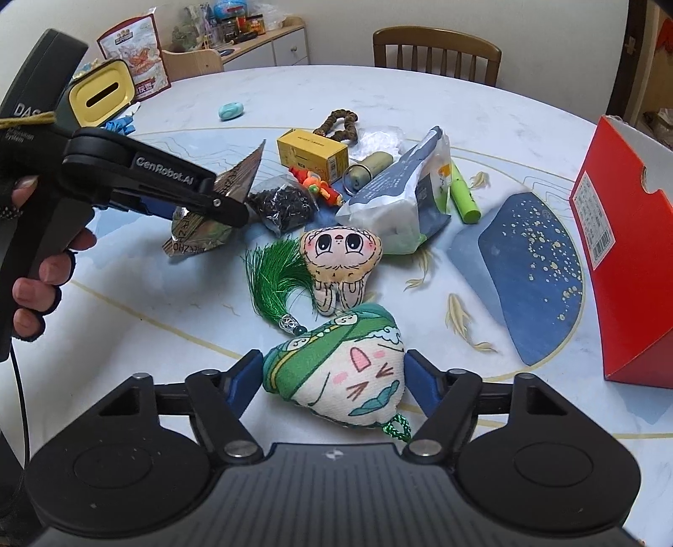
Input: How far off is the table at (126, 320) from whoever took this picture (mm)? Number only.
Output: 211
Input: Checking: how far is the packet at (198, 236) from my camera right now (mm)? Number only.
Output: 207
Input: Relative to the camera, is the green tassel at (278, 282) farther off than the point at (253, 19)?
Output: No.
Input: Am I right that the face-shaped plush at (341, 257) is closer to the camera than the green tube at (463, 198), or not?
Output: Yes.
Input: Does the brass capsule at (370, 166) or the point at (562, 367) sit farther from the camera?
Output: brass capsule at (370, 166)
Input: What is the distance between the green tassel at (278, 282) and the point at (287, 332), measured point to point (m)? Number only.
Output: 0.036
